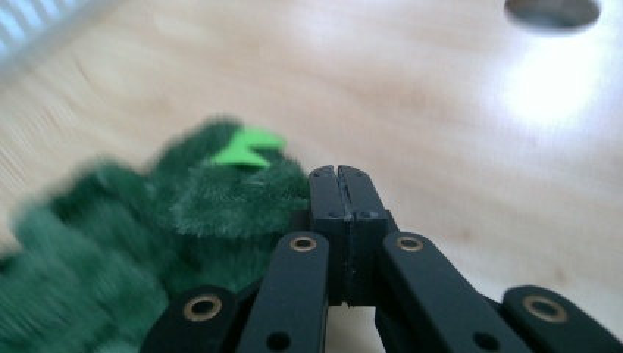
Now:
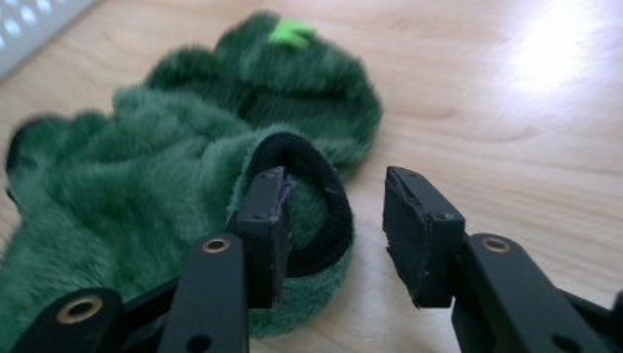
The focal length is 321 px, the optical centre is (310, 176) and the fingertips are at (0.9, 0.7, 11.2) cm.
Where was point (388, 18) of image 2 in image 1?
[400, 90]
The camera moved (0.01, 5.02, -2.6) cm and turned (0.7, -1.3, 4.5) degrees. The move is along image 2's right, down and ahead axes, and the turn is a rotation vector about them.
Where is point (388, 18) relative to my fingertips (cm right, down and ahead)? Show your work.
Same point in image 1: (400, 90)
Lens distortion: small
With the camera's turn undone = (400, 90) rotated by (-0.7, 1.3, -4.5) degrees = (401, 87)
Disparity in y = 87 - 18 = 69 px
Pixels from centre = 87 - 176 = -89 px
Depth = (focal length · move down - pixels from centre · move ahead) / disparity = (321 · 5.02 - (-89) · (-2.6)) / 69 = (1611.42 - 231.4) / 69 = 1380.02 / 69 = 20.0 cm
Right of the camera = (x - centre x) · depth / focal length = (388 - 310) · 20.0 / 321 = 4.9 cm
Down from the camera = (y - centre y) · depth / focal length = (18 - 176) · 20.0 / 321 = -9.8 cm
Offset = (right, down, depth) - fingertips = (4.9, -9.8, 20.0) - (0.9, 0.7, 11.2) = (4.0, -10.5, 8.8) cm
If I closed now, would that point be between the fingertips? no
